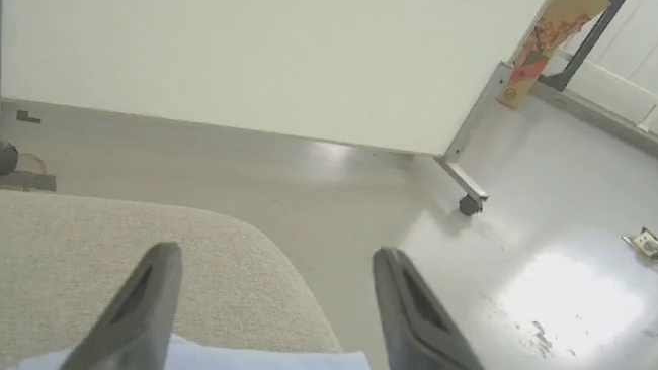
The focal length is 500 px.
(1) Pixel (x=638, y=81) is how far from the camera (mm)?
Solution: 2467 mm
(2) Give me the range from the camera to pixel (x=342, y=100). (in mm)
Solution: 1187 mm
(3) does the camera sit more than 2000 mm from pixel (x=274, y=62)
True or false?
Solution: false
